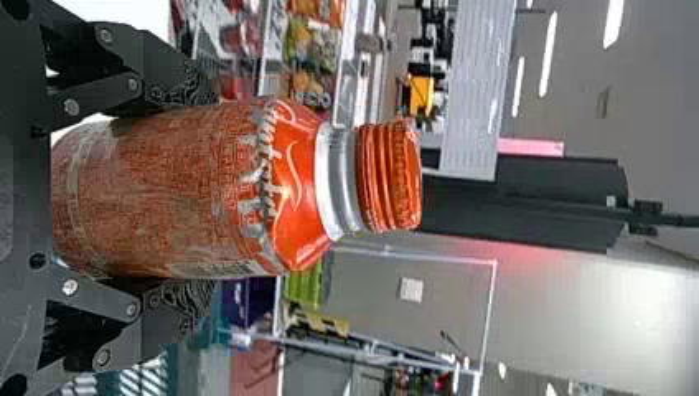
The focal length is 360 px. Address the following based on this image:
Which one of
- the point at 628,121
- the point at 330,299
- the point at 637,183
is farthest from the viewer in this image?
the point at 628,121

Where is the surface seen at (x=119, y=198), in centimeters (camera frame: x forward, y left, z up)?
(12.7, 8.2, -0.1)

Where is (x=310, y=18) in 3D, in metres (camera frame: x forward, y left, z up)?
(1.340, 0.146, 0.669)

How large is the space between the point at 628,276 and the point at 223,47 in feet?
7.214

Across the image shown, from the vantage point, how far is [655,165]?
2.504 meters

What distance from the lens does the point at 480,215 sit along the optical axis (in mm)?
1307

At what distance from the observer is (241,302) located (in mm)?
1782

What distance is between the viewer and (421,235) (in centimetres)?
206.8

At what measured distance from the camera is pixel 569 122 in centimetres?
417.1

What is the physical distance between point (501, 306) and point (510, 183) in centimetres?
101.3

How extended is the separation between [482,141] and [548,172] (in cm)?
26.3

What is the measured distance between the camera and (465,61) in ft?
4.184

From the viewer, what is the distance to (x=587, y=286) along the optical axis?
1.855 m

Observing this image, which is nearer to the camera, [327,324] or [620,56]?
[327,324]

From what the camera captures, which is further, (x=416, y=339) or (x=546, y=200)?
(x=416, y=339)

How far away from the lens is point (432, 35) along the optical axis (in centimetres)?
857.3

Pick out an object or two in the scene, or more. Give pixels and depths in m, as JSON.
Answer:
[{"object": "orange bottle", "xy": [190, 190], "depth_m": 0.116}]

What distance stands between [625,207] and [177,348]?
1.331 metres
